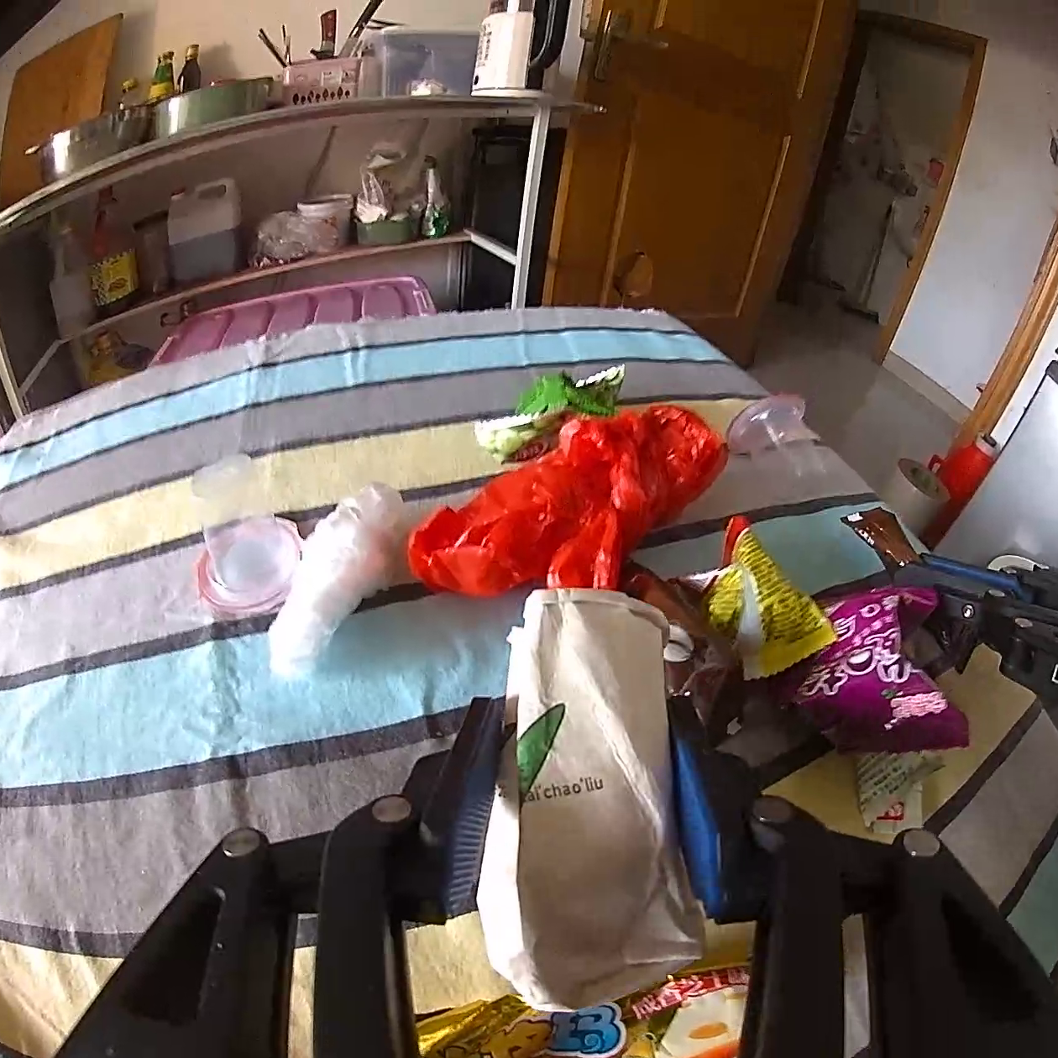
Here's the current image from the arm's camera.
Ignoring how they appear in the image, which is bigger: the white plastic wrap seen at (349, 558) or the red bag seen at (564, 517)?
the red bag
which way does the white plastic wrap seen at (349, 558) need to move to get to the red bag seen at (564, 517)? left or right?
right
